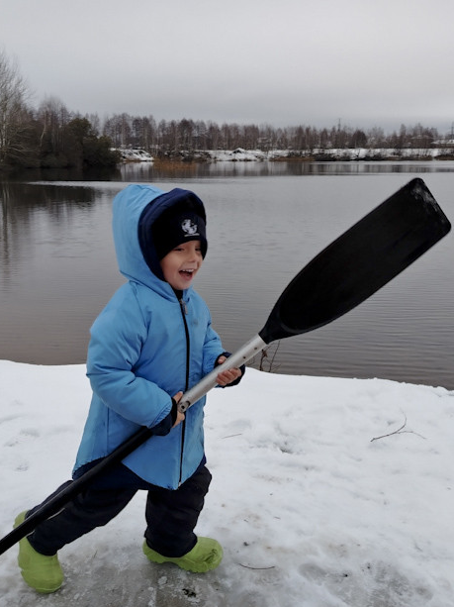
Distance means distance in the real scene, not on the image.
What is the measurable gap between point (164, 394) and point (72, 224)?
17.9m

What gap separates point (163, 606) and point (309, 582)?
60 centimetres

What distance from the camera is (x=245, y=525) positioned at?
258 cm

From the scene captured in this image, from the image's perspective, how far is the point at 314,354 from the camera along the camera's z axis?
7.32m

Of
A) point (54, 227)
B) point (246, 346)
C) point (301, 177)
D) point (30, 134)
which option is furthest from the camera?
point (30, 134)

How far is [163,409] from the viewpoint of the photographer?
1.87 metres

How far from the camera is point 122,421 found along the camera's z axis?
6.68 feet

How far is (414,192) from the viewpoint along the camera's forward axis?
186cm

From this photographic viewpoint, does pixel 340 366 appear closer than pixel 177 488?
No

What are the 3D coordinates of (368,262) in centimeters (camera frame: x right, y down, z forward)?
(54, -16, 202)

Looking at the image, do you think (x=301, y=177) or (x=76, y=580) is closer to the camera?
(x=76, y=580)

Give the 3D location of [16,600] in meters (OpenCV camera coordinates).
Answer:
(-0.82, 1.15, 2.09)

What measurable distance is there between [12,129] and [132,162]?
24743 mm

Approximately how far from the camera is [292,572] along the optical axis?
7.52 feet

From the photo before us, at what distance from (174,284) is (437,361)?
234 inches

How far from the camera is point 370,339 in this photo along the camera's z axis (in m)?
7.87

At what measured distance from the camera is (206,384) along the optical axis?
1.96m

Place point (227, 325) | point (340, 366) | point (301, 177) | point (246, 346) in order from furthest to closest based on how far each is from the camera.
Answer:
point (301, 177)
point (227, 325)
point (340, 366)
point (246, 346)

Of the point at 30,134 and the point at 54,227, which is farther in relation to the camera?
the point at 30,134

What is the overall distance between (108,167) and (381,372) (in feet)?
185

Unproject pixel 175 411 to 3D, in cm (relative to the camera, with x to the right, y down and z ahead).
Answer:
(-19, 39, 192)

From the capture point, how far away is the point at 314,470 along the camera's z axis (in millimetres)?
3021

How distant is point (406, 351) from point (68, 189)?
28614mm
